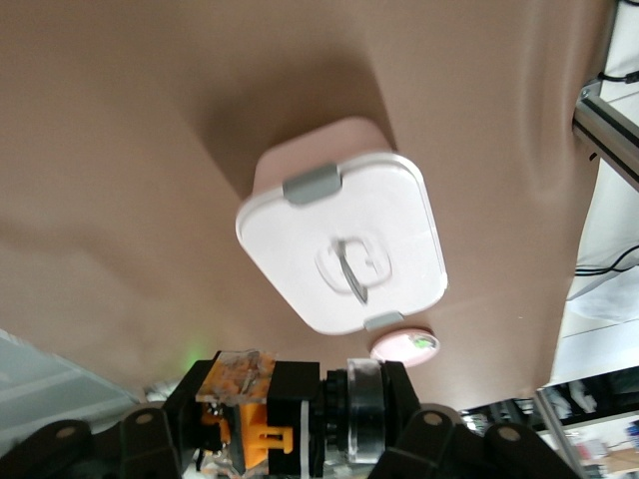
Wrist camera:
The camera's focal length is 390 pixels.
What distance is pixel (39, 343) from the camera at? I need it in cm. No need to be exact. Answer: 86 cm
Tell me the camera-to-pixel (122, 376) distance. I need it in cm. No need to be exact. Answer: 100 cm
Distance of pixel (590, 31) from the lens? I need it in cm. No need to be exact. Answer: 50 cm
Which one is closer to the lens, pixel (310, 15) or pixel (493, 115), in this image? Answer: pixel (310, 15)
